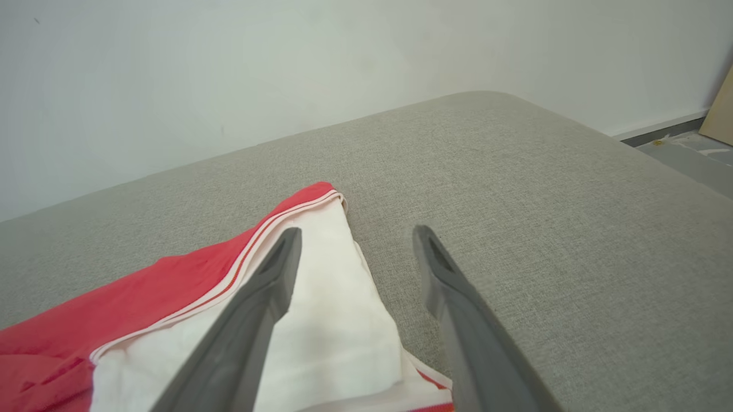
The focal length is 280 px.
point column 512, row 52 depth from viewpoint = 57 cm.
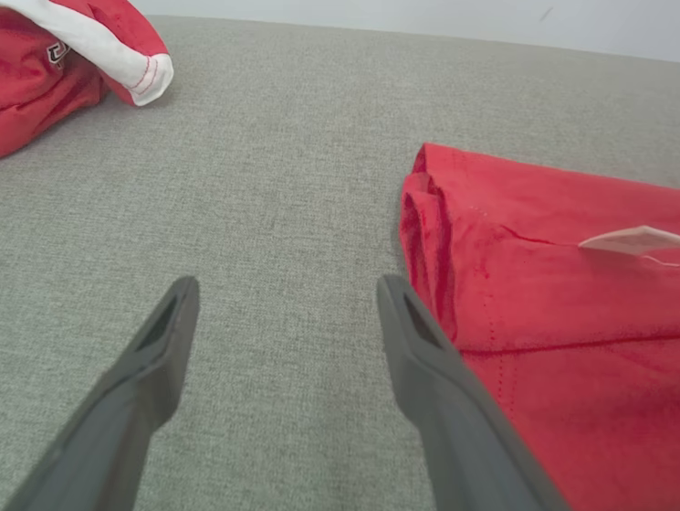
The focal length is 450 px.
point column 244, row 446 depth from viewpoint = 15 cm.
